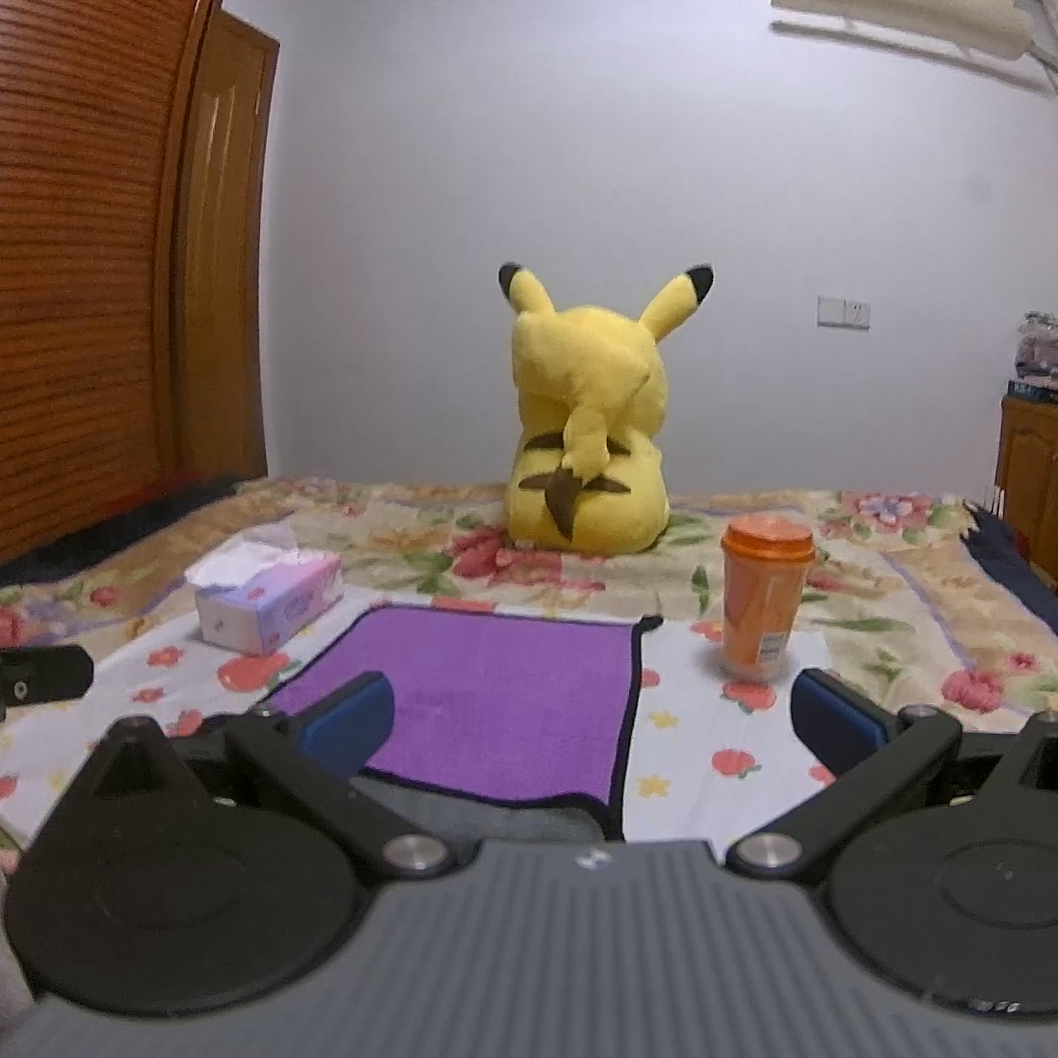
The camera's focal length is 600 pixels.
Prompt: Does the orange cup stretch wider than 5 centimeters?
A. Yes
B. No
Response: A. Yes

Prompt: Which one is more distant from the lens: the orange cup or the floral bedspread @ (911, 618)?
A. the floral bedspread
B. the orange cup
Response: A. the floral bedspread

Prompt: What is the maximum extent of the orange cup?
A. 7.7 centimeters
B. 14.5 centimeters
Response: B. 14.5 centimeters

